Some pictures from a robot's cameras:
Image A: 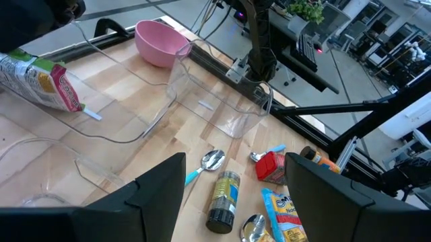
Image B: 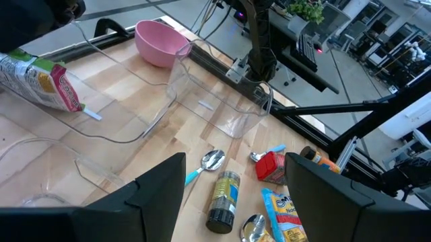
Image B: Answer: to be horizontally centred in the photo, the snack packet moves right.
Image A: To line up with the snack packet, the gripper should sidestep left.
